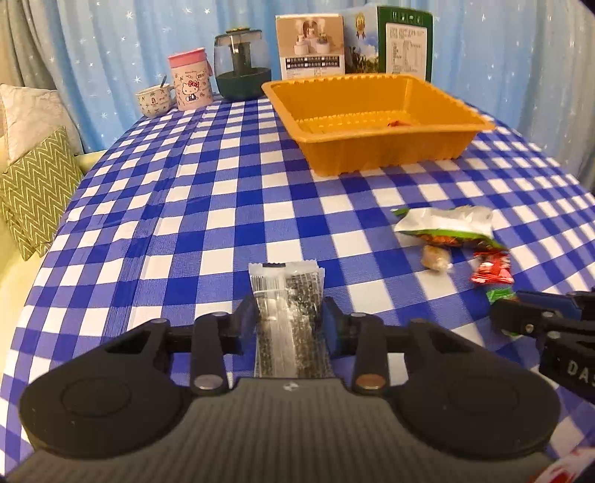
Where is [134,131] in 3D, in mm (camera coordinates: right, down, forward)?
(-331, -221, 496)

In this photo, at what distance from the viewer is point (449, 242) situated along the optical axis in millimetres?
200

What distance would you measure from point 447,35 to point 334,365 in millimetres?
936

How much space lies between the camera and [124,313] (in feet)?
0.614

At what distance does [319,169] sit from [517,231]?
8.99 inches

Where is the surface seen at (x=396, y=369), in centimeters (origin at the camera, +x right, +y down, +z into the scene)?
(6.4, 8.0, 14.3)

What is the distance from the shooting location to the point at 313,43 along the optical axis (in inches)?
17.91

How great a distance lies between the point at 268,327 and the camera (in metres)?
0.140

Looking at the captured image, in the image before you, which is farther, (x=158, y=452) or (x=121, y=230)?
(x=121, y=230)

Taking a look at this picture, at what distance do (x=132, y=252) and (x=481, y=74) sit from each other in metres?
1.030

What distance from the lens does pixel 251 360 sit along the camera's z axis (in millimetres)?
157

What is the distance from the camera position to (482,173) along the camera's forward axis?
0.969ft

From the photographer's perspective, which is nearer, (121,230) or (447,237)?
(447,237)

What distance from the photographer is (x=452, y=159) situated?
0.320 meters

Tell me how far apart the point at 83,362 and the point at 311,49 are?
58.5cm

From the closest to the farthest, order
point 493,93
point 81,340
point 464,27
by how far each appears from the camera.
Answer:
point 81,340, point 464,27, point 493,93

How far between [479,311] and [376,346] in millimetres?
148

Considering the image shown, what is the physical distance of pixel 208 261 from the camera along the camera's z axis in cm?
22.4

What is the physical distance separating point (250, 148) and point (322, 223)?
0.177 metres

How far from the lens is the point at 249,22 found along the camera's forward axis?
0.651 meters

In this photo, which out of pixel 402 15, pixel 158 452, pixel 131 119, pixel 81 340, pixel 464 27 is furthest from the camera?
pixel 131 119

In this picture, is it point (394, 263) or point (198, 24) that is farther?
point (198, 24)

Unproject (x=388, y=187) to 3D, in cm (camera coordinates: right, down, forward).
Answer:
(10.5, -5.1, 28.0)
